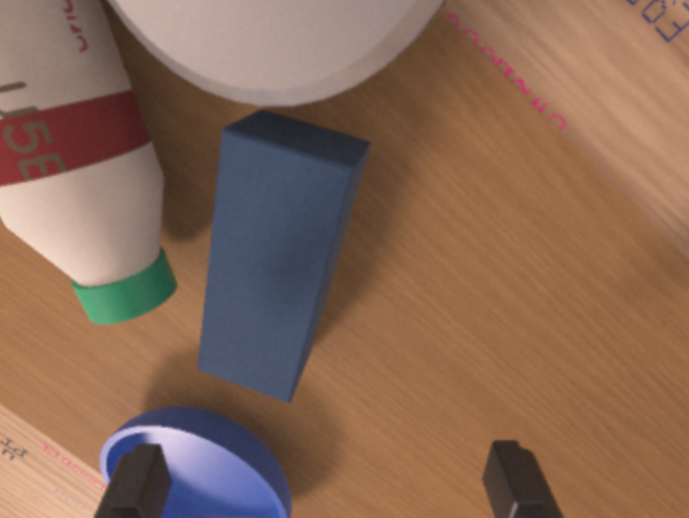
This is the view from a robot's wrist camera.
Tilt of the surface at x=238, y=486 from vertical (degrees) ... 90
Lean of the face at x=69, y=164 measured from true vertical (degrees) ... 47
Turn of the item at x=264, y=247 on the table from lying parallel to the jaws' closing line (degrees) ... 76
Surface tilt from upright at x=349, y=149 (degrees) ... 0
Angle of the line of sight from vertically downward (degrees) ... 31
